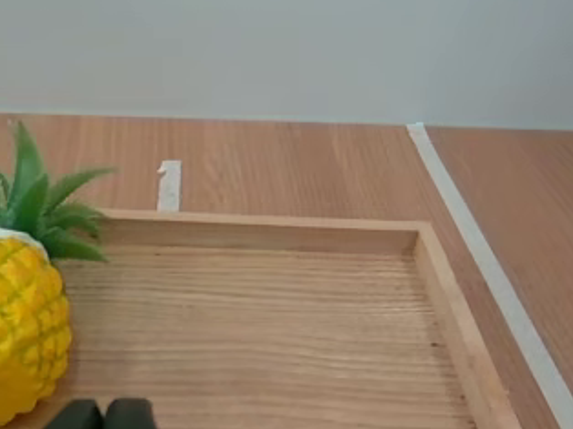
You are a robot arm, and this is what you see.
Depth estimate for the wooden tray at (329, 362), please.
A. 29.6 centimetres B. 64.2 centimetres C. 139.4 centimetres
A. 29.6 centimetres
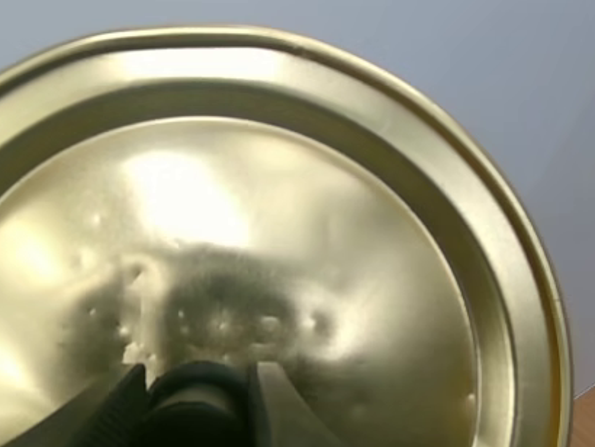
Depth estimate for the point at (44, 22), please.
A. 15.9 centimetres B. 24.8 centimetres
B. 24.8 centimetres
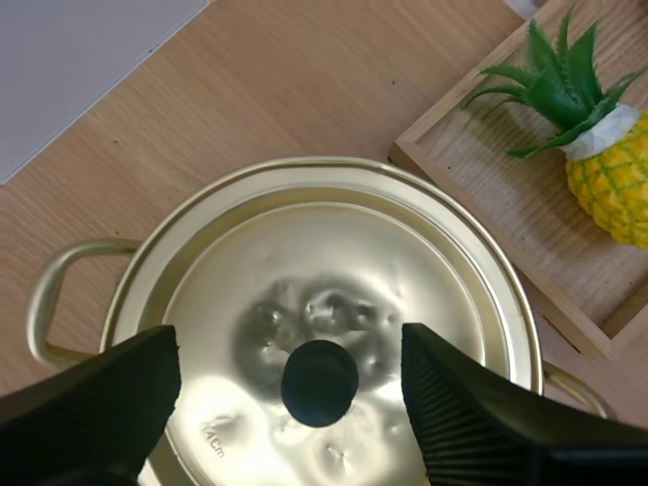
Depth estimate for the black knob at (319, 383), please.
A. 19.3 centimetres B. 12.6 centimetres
B. 12.6 centimetres
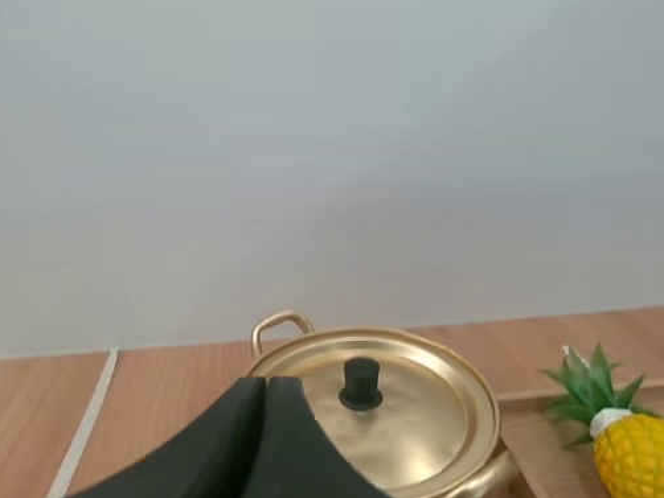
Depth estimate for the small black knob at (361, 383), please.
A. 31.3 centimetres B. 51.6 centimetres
A. 31.3 centimetres
